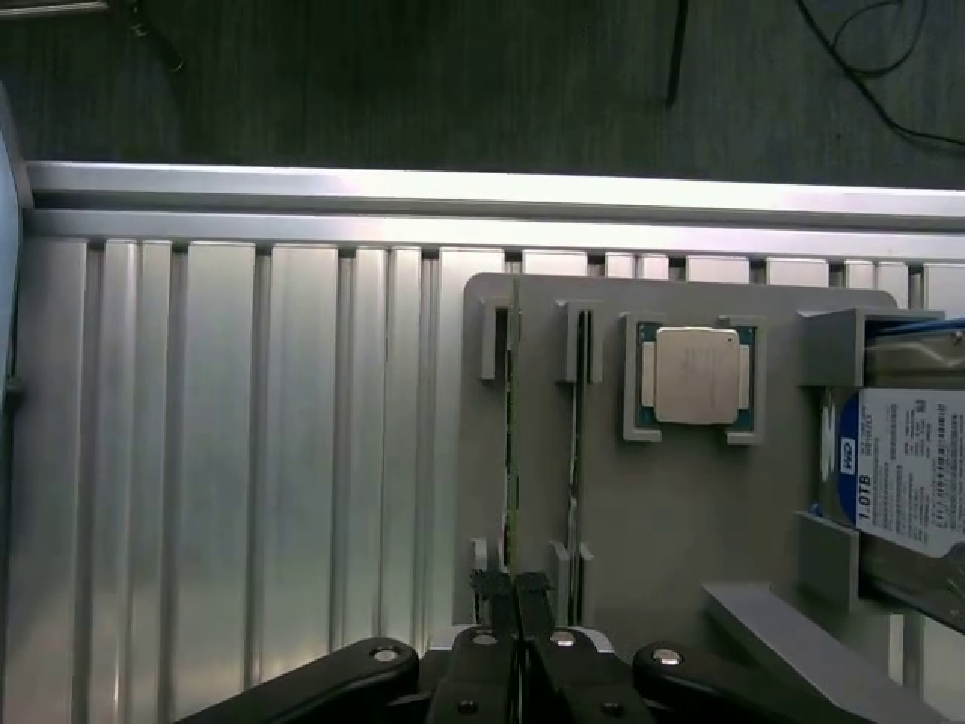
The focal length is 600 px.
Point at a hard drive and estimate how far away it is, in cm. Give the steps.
Location: (911, 475)
Opposite edges: (892, 328), (892, 596)
Size in pixels = 596 − 328 = 268 px
Physical size ≈ 10.5 cm
Depth = focal length × physical size / size in pixels = 600 × 10.5 / 268 = 23.5 cm
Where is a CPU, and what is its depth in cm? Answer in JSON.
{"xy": [698, 376], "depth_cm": 26.4}
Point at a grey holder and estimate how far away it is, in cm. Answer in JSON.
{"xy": [680, 558], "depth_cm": 27.5}
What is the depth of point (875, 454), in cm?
23.6
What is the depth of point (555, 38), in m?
1.16
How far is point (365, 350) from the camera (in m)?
0.28
